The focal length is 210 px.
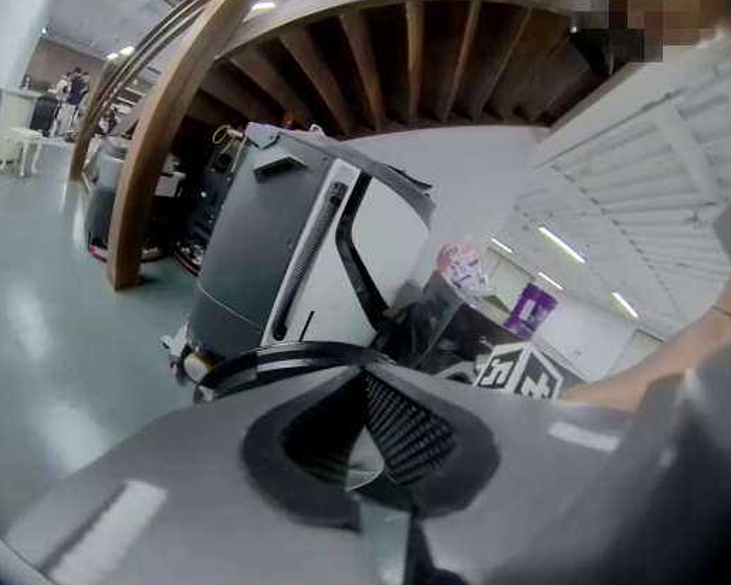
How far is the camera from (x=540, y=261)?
4432 mm

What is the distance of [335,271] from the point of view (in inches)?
23.41

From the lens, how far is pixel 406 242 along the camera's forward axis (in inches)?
24.19

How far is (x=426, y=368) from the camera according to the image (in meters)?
0.520

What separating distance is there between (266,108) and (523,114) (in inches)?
82.55

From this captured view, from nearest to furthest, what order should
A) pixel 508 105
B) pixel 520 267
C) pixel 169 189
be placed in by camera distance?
1. pixel 169 189
2. pixel 508 105
3. pixel 520 267

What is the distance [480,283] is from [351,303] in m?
0.506

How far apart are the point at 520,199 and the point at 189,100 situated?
14.446 ft

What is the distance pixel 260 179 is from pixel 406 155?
1.513 meters

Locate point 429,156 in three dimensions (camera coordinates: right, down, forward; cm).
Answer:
(55.6, -113.6, 156.0)

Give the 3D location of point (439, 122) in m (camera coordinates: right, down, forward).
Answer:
(0.638, -1.397, 1.411)

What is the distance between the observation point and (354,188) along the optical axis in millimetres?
524

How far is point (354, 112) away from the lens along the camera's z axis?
1342 millimetres

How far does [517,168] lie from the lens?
148.7 cm

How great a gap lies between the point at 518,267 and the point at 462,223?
16.253ft

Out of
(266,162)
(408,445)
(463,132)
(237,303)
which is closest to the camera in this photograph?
(408,445)

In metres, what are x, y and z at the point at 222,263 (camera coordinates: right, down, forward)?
(-0.452, -0.082, 0.591)

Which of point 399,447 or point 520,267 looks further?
point 520,267

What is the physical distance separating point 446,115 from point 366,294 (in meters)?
1.632

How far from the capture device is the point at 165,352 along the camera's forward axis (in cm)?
72.5

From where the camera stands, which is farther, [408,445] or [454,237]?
[454,237]

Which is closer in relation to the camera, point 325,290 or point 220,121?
point 325,290

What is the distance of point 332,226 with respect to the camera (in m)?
0.553
